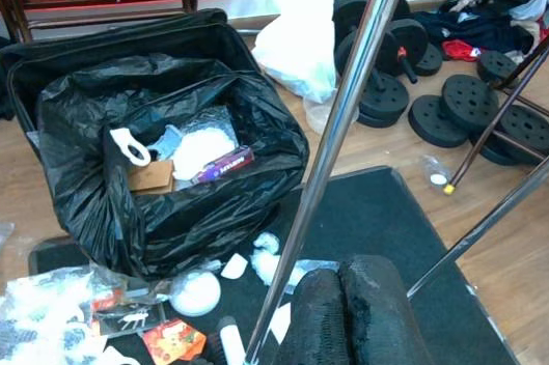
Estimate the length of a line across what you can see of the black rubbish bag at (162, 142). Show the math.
Real span ~ 43.5 cm
Edge pixels: (49, 186), (278, 98)
Span in pixels = sqrt((278 - 49)**2 + (186 - 98)**2) = 245 px
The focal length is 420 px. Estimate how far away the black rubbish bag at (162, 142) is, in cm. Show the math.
Depth = focal length * real span / span in pixels = 420 * 43.5 / 245 = 74.6 cm
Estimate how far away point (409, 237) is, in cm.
102.2
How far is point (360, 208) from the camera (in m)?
1.035
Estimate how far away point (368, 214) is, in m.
1.031
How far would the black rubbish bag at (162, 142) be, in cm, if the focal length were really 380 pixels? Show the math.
Depth = focal length * real span / span in pixels = 380 * 43.5 / 245 = 67.5 cm
